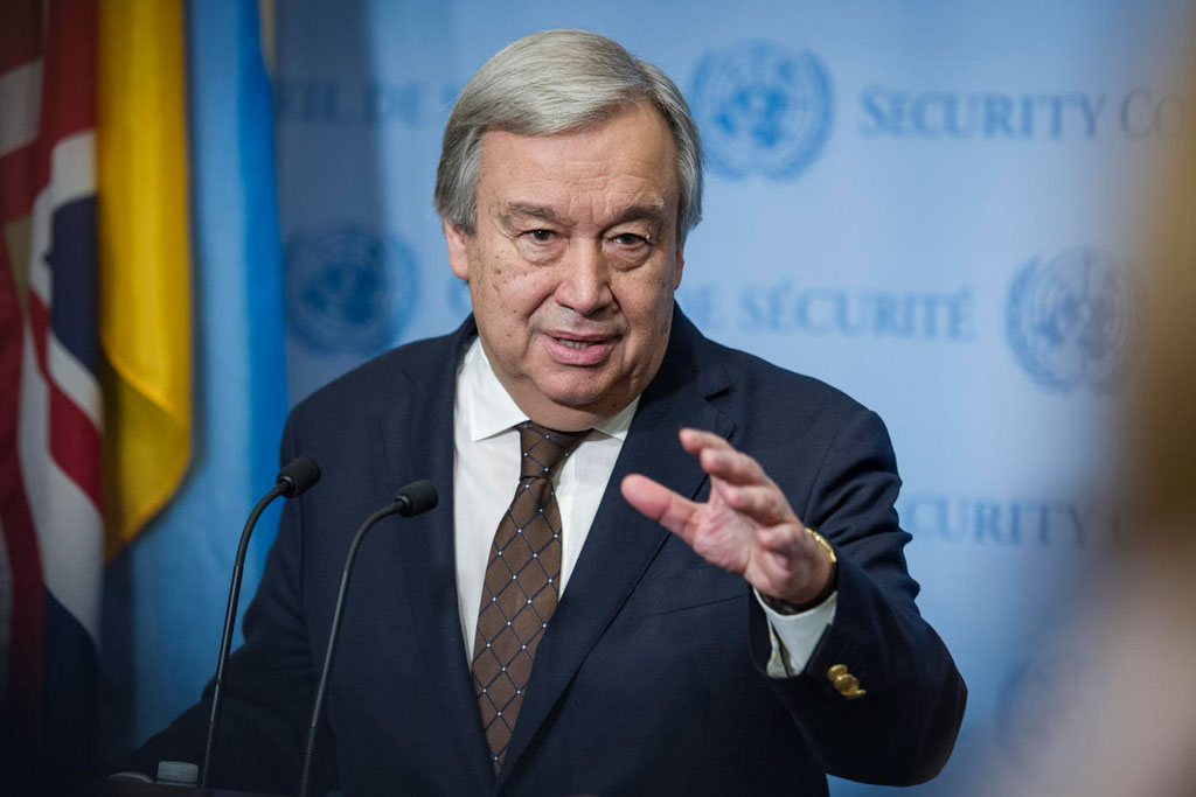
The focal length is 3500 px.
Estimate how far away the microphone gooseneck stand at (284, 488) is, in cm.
217.7
